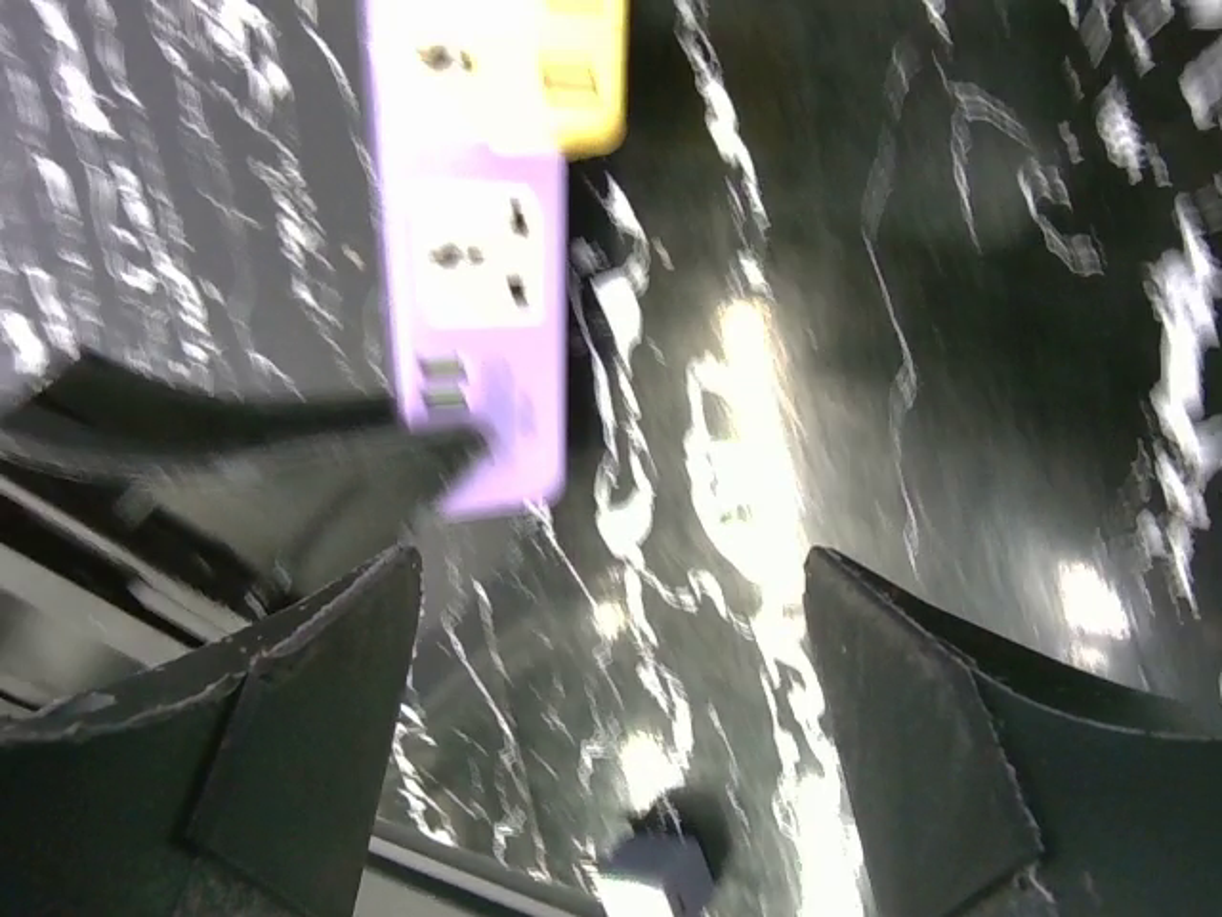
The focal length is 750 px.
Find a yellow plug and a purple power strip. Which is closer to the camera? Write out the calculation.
Yellow plug: at (583, 42), depth ~ 15.5 cm
Purple power strip: at (472, 211), depth ~ 20.3 cm
Depths: 15.5 < 20.3
Answer: yellow plug
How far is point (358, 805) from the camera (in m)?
0.115
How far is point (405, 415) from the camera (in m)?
0.219
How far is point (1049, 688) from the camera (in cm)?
7.7
